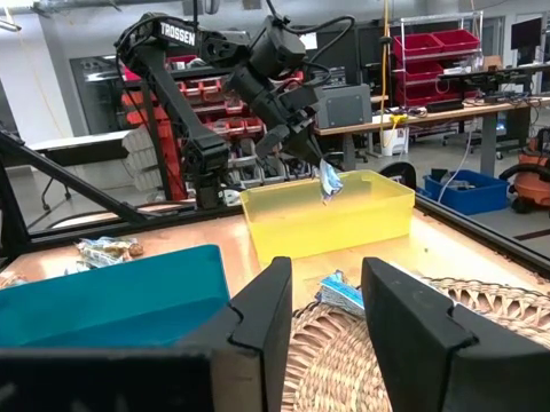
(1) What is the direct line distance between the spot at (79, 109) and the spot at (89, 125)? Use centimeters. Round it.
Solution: roughly 21 centimeters
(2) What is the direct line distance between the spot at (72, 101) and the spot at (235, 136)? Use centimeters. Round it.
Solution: roughly 303 centimeters
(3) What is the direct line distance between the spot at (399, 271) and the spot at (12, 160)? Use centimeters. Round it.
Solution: roughly 81 centimeters
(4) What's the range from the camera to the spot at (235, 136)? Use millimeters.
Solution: roughly 2431 millimeters
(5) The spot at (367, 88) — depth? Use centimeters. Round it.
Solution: roughly 246 centimeters
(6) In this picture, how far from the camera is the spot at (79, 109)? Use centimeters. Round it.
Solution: roughly 449 centimeters
